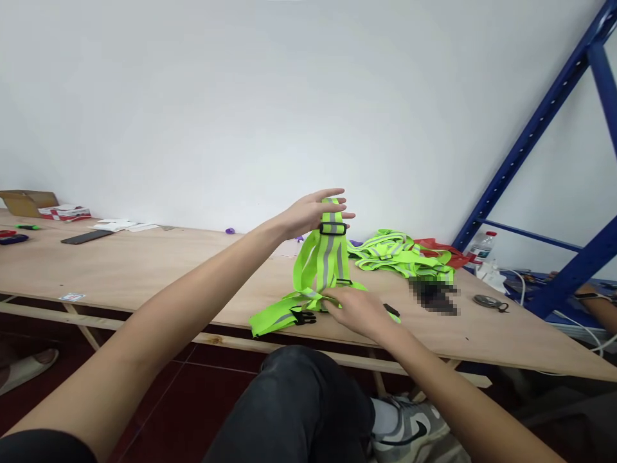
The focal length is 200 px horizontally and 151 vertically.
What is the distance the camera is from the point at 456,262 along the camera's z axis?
0.91 m

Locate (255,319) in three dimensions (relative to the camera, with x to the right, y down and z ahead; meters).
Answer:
(-0.101, 0.219, 0.365)

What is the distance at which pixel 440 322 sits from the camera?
1.768ft

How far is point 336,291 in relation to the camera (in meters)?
0.36

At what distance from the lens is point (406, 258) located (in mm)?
784

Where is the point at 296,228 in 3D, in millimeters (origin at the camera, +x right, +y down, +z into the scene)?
(-18, -6, 276)

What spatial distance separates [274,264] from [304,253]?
1.100ft

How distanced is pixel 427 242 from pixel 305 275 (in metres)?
0.78

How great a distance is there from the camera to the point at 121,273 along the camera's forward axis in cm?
53.2

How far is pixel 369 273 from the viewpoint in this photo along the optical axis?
0.74 meters

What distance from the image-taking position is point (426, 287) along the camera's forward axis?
649mm

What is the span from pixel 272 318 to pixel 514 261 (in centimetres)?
136.6

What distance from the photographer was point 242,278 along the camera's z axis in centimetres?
24.7

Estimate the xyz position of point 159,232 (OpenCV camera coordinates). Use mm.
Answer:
(-696, 9, 852)

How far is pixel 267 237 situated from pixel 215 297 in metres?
0.11

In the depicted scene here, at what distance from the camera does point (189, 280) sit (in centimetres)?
20.9

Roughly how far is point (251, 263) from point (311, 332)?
12.28 inches
